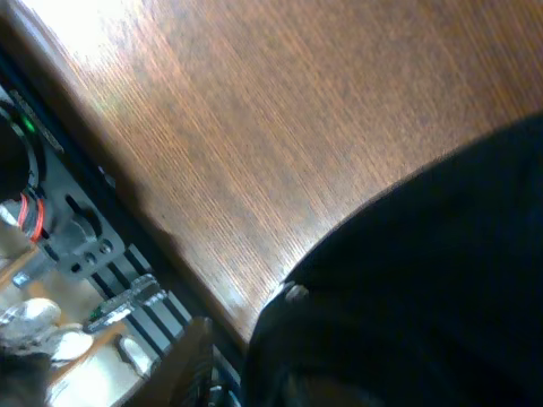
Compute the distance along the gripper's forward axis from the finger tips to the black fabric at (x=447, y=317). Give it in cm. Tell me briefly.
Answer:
About 8.6 cm.
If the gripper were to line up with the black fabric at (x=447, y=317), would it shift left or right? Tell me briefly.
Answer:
Going by the photo, right.
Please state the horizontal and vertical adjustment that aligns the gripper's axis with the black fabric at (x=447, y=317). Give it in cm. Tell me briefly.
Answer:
It's 11.5 cm right and 7.1 cm down.
